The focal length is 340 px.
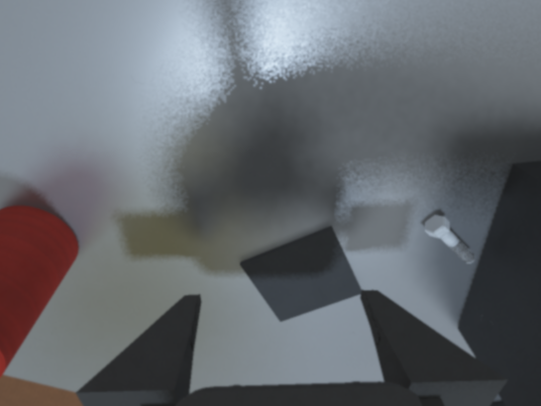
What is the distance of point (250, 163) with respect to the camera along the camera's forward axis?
5.67 inches

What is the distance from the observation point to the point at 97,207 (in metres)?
0.15

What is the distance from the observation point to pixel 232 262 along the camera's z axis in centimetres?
17.3

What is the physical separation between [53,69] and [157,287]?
4.41 inches

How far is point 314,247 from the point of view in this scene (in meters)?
0.17

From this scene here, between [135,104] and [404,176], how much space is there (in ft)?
0.38

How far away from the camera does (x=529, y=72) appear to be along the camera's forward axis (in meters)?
0.13

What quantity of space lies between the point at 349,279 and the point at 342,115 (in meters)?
0.09

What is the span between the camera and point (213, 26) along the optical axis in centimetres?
11.6

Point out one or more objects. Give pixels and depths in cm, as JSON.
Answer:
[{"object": "cylinder", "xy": [0, 290], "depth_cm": 11.4}, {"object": "tile", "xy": [303, 274], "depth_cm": 17.7}, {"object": "bolt", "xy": [442, 231], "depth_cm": 15.8}]

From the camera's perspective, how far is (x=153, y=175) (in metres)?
0.14

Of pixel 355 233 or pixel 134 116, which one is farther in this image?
pixel 355 233

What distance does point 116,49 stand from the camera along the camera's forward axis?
0.12m

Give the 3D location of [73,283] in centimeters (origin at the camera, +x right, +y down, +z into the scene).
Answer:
(-10.3, 4.2, 17.4)

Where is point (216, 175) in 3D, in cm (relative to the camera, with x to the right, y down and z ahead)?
(-2.4, -1.2, 14.6)

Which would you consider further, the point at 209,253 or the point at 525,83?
the point at 209,253

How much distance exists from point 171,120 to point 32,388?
6.252 ft
